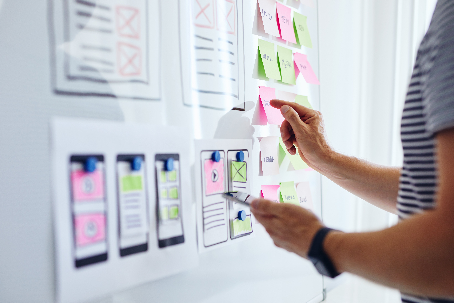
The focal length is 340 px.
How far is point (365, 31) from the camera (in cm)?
91.6
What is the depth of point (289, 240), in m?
0.407
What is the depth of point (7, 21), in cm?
37.6
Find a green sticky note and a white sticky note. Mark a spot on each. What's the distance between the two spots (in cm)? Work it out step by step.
Green sticky note: at (268, 59), depth ≈ 61.7 cm
White sticky note: at (269, 156), depth ≈ 62.4 cm
Gap across the image ≈ 17.3 cm
Depth gap = 62.4 - 61.7 = 0.7 cm
Straight-line distance = √(gap across the image² + depth gap²) = √(17.3² + 0.7²) = 17.3 cm
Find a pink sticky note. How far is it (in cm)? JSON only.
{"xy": [285, 23], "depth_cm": 65.2}
